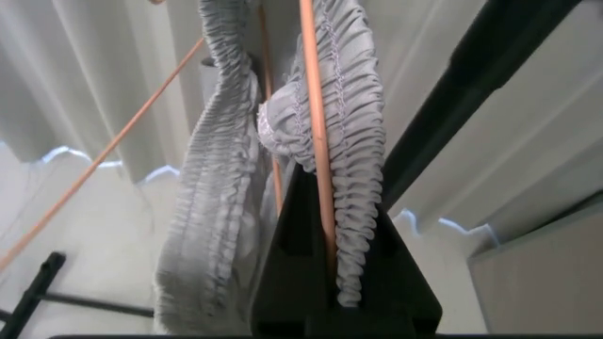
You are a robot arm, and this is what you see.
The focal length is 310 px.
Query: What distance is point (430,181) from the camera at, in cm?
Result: Approximately 113.8 centimeters.
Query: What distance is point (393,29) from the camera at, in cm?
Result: Approximately 70.5 centimeters.
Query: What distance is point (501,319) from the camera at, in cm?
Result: Approximately 108.8 centimeters.
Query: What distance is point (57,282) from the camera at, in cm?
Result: Approximately 93.9 centimeters.
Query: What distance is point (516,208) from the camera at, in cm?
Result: Approximately 121.0 centimeters.
